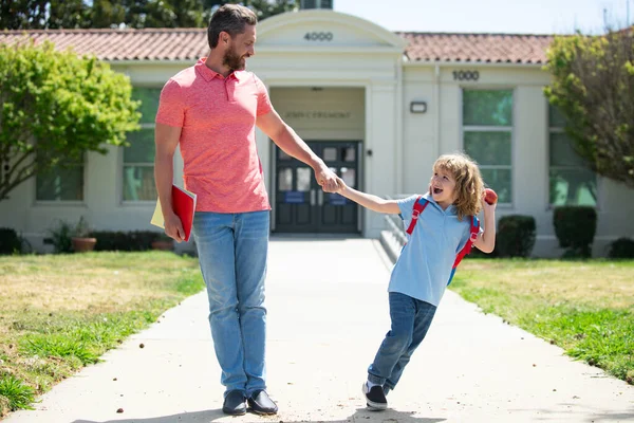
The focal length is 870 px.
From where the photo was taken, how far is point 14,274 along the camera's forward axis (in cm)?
1256

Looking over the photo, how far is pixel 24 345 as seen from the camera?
6.36 m

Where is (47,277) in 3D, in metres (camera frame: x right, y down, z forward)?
(-3.76, 0.92, 12.15)

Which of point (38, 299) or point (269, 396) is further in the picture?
point (38, 299)

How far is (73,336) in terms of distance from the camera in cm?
690

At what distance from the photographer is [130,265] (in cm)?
1475

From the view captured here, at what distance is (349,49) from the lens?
19031 millimetres

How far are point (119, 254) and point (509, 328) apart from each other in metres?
10.5

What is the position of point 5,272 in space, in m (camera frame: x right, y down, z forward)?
(-4.60, 0.90, 12.88)

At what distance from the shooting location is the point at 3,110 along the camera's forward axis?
57.4 feet

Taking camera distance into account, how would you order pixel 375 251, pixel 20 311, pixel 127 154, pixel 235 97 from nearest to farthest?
pixel 235 97, pixel 20 311, pixel 375 251, pixel 127 154

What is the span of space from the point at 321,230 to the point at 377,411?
16508 mm

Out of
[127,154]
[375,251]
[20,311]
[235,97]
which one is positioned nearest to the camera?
[235,97]

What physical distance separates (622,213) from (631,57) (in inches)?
153

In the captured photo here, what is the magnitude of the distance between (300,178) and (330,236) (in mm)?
1798

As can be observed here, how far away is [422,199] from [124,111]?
14.0 metres

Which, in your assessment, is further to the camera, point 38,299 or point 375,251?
point 375,251

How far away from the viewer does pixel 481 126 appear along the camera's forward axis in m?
20.0

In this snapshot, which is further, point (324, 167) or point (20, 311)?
point (20, 311)

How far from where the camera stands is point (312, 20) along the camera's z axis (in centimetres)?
1906

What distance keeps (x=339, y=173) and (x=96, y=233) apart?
607 cm

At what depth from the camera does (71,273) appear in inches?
514

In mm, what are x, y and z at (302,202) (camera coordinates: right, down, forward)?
(-350, -221, 21406)
